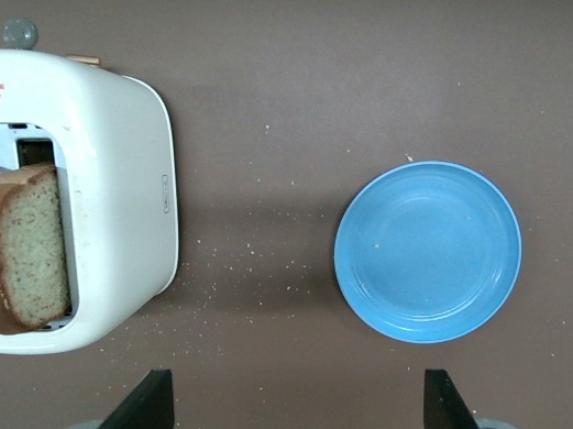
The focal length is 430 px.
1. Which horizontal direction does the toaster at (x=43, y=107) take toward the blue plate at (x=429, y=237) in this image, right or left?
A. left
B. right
B. right
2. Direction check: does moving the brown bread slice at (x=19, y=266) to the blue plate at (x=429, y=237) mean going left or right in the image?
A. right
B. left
A. right
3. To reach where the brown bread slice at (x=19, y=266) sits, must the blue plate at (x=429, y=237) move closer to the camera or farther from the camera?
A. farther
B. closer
B. closer
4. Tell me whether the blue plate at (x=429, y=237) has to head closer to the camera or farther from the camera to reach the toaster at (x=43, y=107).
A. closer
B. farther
A. closer
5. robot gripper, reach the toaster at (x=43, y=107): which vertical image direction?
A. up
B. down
A. up
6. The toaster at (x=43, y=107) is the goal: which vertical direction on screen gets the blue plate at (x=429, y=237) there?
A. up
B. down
A. up
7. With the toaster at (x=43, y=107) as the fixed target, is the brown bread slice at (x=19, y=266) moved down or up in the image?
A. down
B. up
B. up
